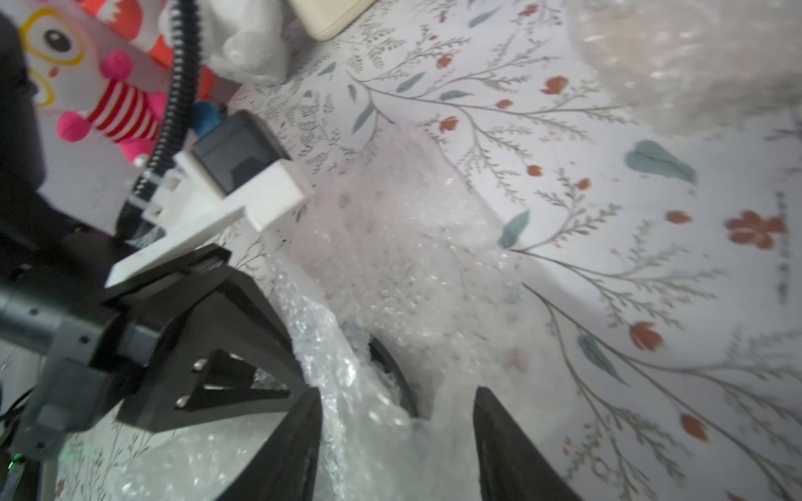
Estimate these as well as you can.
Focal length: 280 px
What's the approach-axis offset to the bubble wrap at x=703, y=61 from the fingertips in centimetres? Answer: 8.0
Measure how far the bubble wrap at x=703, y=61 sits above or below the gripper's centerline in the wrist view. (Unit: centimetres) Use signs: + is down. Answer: -10.0
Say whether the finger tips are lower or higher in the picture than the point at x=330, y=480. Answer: higher
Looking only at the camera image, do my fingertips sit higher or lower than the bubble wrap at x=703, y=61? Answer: lower
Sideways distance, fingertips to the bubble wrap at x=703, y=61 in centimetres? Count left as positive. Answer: -13.2
